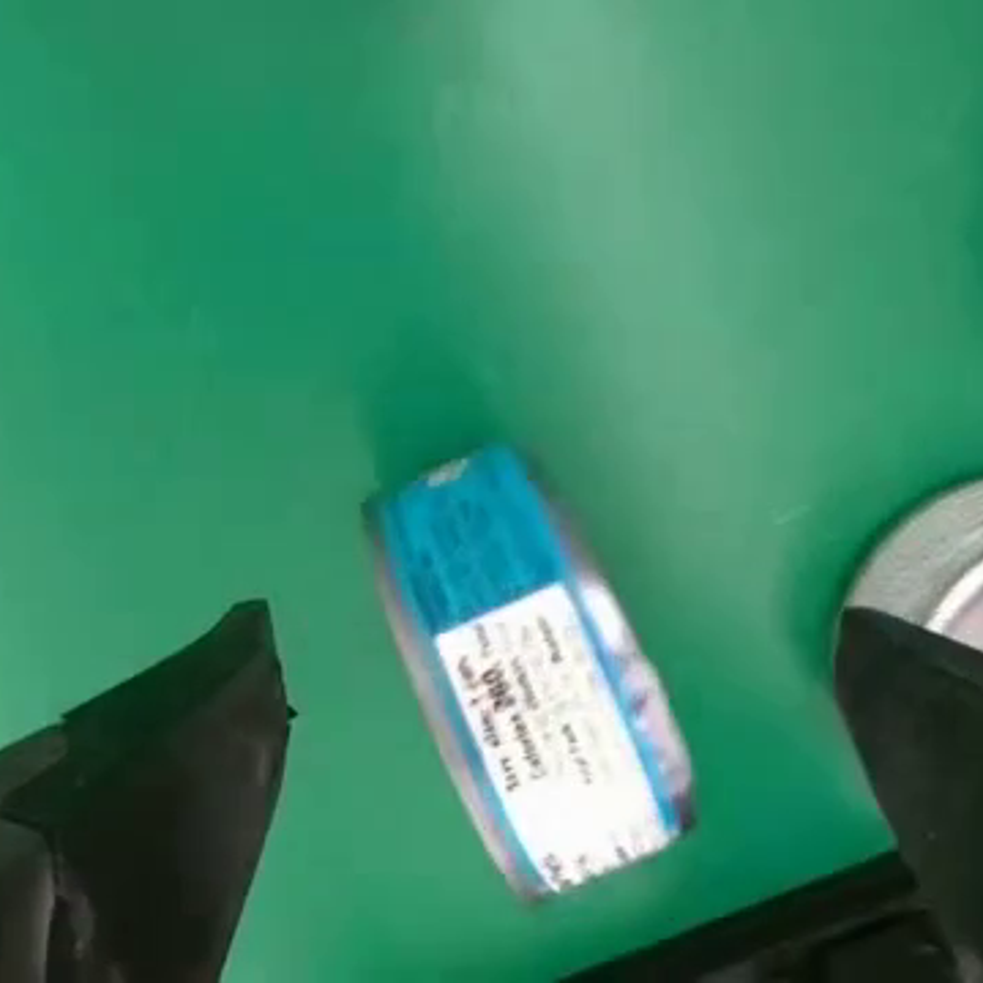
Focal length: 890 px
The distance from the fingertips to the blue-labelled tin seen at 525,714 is three centimetres.
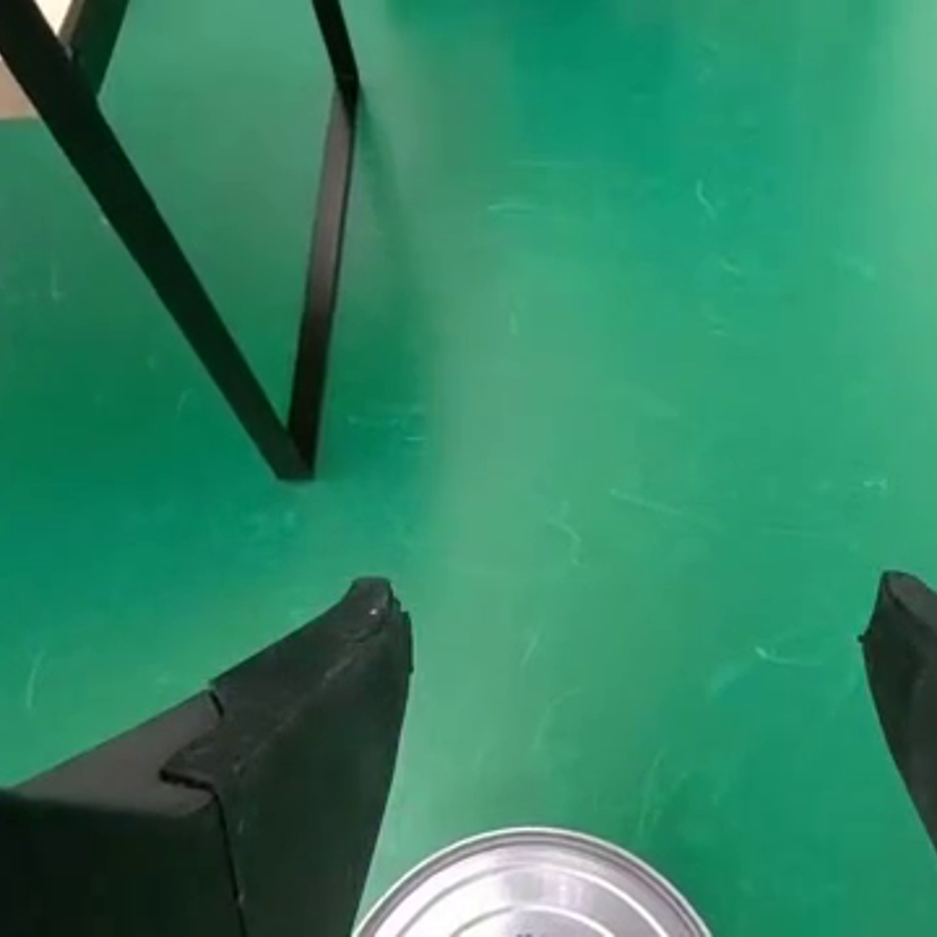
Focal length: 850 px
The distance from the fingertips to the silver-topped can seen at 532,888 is ten centimetres.
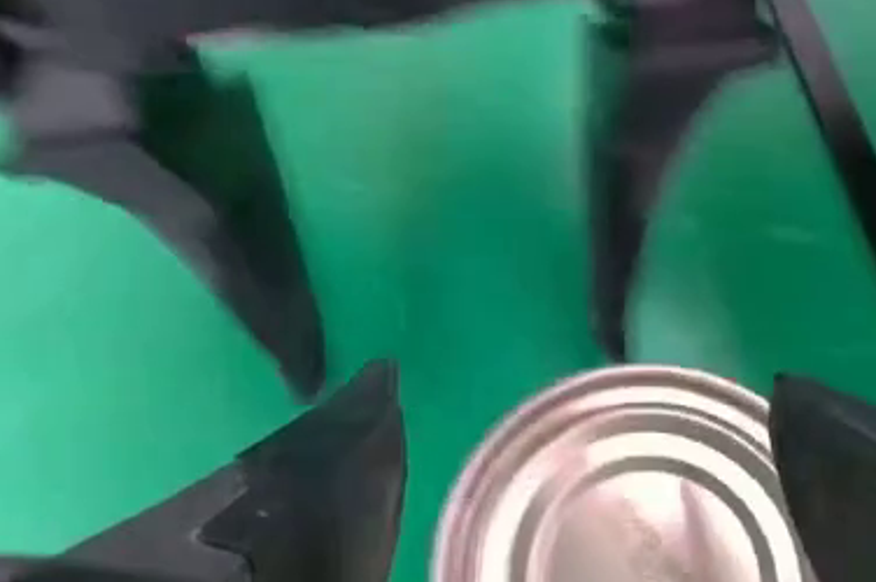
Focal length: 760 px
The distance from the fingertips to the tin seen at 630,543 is seven centimetres.
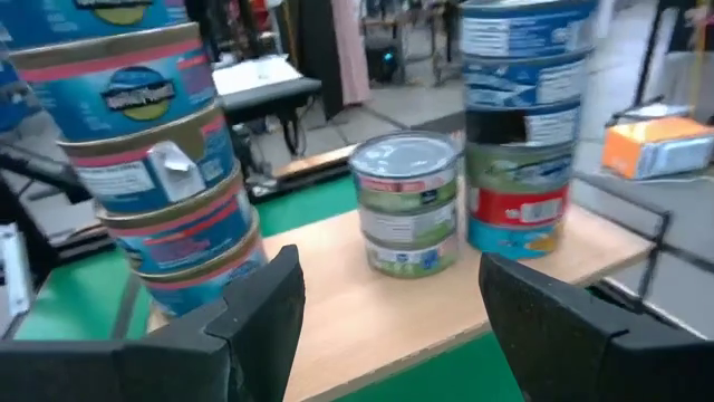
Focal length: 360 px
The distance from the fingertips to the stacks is fifteen centimetres.
